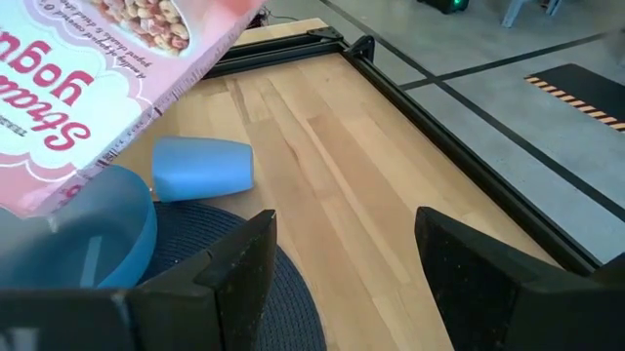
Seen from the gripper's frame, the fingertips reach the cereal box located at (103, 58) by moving 16.7 cm left, 5.5 cm up and 15.5 cm forward.
